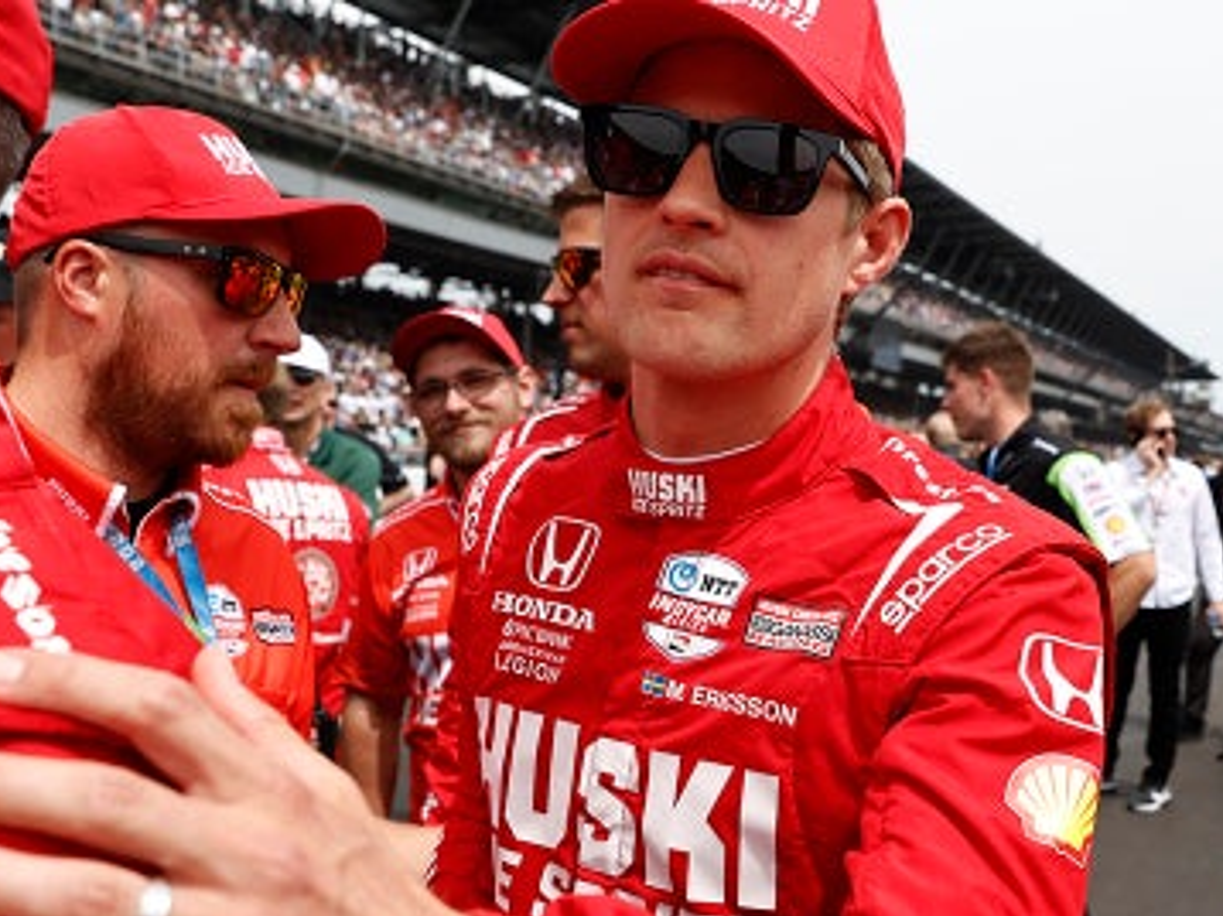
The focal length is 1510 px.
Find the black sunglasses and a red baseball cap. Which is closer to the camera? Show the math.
Black sunglasses: at (732, 155), depth ≈ 78.6 cm
Red baseball cap: at (175, 189), depth ≈ 112.4 cm
Comparison: 78.6 < 112.4
Closer: black sunglasses
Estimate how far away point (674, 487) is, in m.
0.833
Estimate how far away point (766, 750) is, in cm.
74.4
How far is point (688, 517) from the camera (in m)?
0.830
